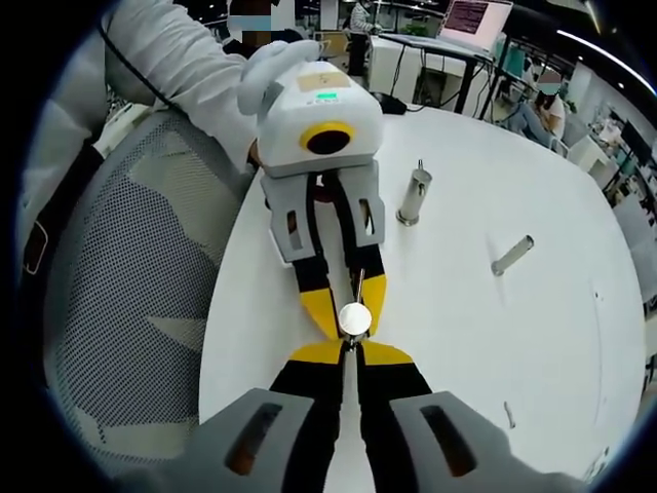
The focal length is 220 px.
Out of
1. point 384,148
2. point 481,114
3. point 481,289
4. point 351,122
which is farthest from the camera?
point 481,114

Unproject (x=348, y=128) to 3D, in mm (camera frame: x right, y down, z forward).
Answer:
(3, -57, 94)

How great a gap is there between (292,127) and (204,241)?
20.2cm

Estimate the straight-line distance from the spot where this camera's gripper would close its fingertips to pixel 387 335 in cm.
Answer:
6.0

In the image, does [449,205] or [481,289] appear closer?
[481,289]

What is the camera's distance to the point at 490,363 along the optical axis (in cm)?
15.1

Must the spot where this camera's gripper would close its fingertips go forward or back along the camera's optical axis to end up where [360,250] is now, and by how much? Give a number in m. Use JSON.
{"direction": "forward", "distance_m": 0.024}

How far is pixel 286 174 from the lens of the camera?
0.135 metres

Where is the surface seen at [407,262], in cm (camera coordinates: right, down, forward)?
(6.4, 1.5, 20.9)

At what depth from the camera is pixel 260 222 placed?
0.767 feet

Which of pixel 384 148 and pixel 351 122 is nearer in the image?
pixel 351 122

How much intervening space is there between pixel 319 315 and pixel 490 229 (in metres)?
0.234

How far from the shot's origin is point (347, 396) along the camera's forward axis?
0.145 metres

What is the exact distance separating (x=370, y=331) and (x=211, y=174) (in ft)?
0.832

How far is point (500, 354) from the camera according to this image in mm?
153

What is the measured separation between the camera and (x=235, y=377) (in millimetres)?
149

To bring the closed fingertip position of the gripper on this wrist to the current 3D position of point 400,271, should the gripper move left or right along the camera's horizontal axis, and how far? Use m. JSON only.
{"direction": "right", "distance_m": 0.052}

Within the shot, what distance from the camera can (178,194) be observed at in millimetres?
187

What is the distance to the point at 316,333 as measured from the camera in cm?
17.4

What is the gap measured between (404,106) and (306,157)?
379 millimetres

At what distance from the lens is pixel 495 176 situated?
0.289 m

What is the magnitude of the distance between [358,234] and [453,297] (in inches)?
4.70

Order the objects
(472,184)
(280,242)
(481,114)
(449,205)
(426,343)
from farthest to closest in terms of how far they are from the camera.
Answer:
1. (481,114)
2. (472,184)
3. (449,205)
4. (426,343)
5. (280,242)

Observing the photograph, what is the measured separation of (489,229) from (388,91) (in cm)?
184.1

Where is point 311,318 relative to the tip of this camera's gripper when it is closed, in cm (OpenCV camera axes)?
(-3.1, 0.1, 5.5)

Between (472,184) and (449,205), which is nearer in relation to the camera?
(449,205)

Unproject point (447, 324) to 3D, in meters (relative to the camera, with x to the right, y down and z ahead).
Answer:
(0.097, 0.071, 0.175)
